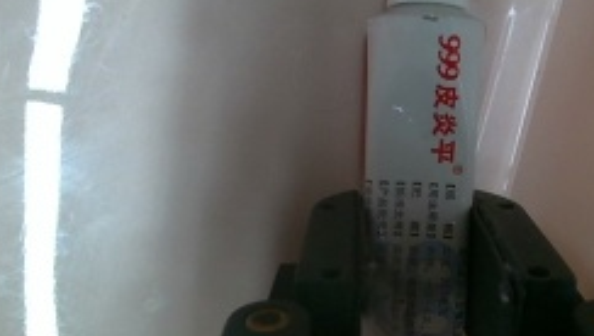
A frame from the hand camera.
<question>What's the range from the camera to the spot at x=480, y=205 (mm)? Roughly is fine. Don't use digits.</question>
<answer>ninety-three millimetres</answer>
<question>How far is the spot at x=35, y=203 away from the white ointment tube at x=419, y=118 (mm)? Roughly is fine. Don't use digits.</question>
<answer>seventy-two millimetres</answer>
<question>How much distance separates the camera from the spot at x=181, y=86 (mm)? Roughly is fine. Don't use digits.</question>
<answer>one hundred five millimetres</answer>
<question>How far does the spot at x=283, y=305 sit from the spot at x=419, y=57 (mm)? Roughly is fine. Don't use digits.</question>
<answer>forty-six millimetres</answer>
